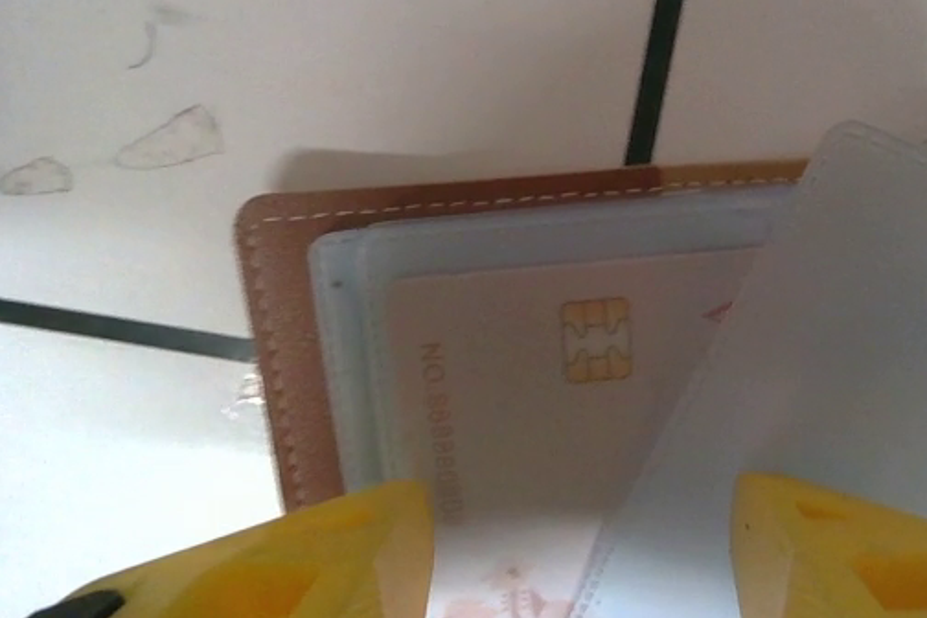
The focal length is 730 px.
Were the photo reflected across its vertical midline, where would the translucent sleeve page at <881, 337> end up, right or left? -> Left
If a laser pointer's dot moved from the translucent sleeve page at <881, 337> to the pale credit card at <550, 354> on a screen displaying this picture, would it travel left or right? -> Left
